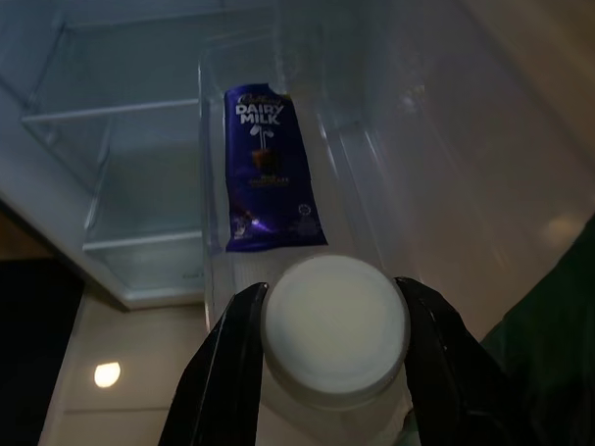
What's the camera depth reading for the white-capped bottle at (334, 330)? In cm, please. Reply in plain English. The white-capped bottle at (334, 330) sits about 9.2cm away.
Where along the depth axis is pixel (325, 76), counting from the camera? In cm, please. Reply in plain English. I'd estimate 30.9cm.
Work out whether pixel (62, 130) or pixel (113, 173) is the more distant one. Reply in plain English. It would be pixel (113, 173).
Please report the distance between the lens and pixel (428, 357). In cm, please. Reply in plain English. Estimated at 8.1cm.
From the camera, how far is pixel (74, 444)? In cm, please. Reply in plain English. 84.2cm, roughly.
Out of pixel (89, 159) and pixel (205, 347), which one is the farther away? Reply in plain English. It's pixel (89, 159).
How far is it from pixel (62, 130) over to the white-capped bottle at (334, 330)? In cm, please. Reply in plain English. It's about 75.7cm.
